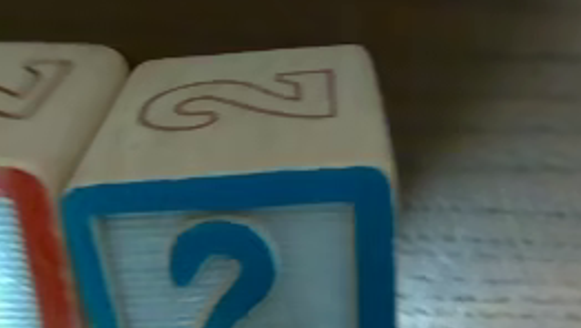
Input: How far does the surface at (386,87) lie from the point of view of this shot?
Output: It's roughly 90 millimeters from the lens.
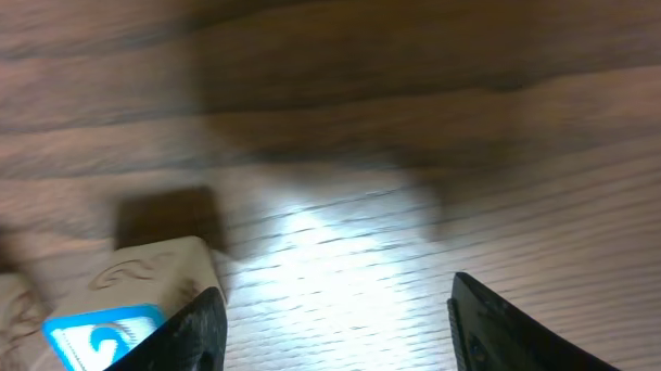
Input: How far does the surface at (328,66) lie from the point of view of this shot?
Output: It's roughly 90 millimeters from the lens.
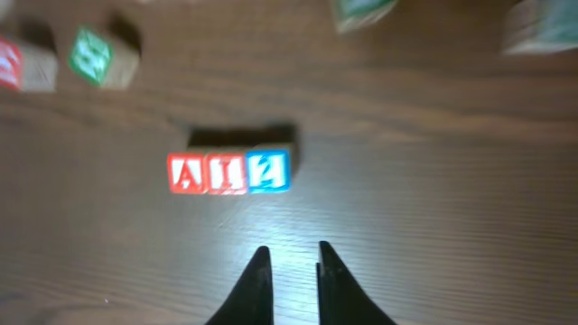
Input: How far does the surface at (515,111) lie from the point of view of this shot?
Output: It's roughly 202 millimeters from the lens.
